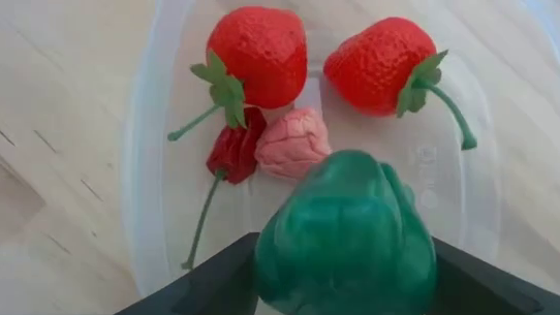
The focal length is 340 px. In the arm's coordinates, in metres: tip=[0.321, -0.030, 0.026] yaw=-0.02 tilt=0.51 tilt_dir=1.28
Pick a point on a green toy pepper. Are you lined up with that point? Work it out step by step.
Green toy pepper: at (345, 251)
Going straight down, the gripper lands at: (341, 241)
Offset right in the image ≈ -0.008 m
Offset up in the image ≈ 0.000 m
Image right, in the arm's axes = (cos(yaw), sin(yaw)) = (cos(-0.02), sin(-0.02)) = (1.000, -0.020)
Image up, in the arm's axes = (-sin(yaw), cos(yaw)) = (0.020, 1.000)
Move = offset right × image right + offset up × image up = -0.008 × (1.000, -0.020) + 0.000 × (0.020, 1.000) = (-0.008, 0.000) m
Target = tip + move = (0.321, -0.030) + (-0.008, 0.000) = (0.313, -0.030) m
Length of the move = √((-0.008)² + 0.000²) = 0.008 m
Lined up (within 0.02 m)? 0.008 < 0.02, so yes
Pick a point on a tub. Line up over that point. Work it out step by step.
Tub: at (146, 153)
Going straight down, the gripper lands at: (341, 241)
Offset right in the image ≈ -0.075 m
Offset up in the image ≈ 0.036 m
Image right, in the arm's axes = (cos(yaw), sin(yaw)) = (cos(-0.02), sin(-0.02)) = (1.000, -0.020)
Image up, in the arm's axes = (-sin(yaw), cos(yaw)) = (0.020, 1.000)
Move = offset right × image right + offset up × image up = -0.075 × (1.000, -0.020) + 0.036 × (0.020, 1.000) = (-0.074, 0.037) m
Target = tip + move = (0.321, -0.030) + (-0.074, 0.037) = (0.247, 0.007) m
Length of the move = √((-0.074)² + 0.037²) = 0.083 m
Lined up before the move (within 0.02 m)? 0.083 ≥ 0.02, so no
